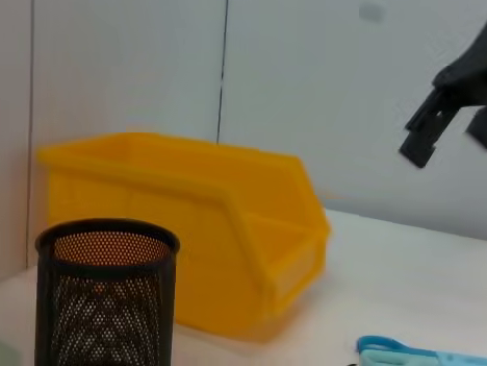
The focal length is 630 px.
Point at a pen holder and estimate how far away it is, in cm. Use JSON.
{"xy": [106, 298], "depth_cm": 33.2}
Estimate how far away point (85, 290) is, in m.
0.331
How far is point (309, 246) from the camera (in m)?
0.503
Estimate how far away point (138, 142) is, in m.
0.629
